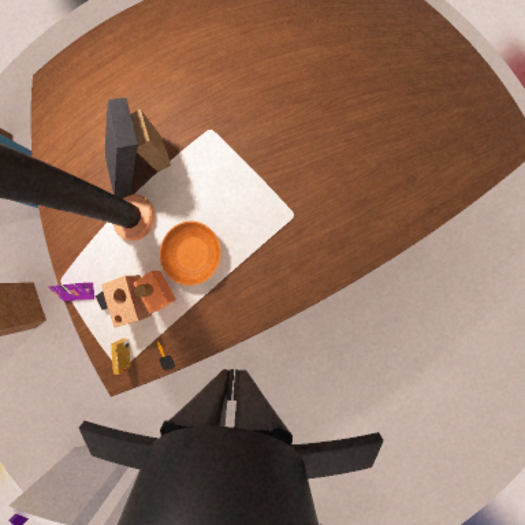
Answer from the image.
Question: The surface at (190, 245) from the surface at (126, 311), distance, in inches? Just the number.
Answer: 6.5

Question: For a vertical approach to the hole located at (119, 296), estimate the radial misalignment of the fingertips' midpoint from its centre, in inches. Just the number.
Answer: 9.1

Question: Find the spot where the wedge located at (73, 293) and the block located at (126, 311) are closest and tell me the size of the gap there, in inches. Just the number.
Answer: 2.6

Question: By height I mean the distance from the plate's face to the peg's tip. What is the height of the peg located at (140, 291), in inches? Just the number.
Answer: 1.2

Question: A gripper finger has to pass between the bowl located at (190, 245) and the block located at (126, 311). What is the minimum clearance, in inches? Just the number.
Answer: 2.3

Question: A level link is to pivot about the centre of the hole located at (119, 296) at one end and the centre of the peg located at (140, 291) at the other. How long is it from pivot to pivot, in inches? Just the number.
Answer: 2.0

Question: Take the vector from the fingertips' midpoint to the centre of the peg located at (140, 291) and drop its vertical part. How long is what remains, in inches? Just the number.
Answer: 7.2

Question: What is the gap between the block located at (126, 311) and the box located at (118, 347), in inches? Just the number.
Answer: 1.4

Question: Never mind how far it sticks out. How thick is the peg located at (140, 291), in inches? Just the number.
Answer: 0.8

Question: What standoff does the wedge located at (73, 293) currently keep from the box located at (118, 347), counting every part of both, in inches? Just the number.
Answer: 4.1

